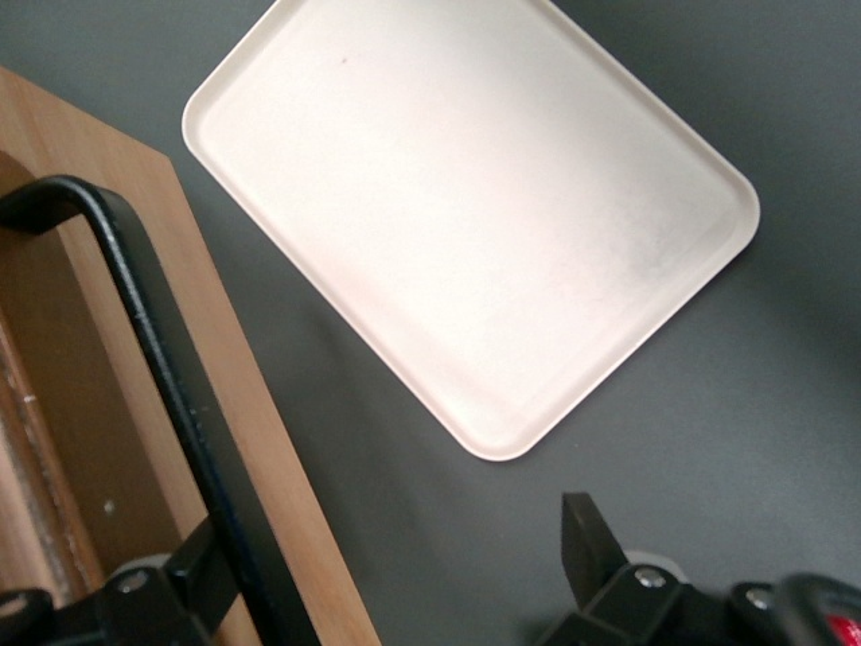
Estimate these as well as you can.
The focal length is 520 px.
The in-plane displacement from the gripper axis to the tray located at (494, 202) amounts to 0.051 metres to the right and 0.113 metres up.
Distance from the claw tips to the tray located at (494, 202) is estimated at 0.279 metres.
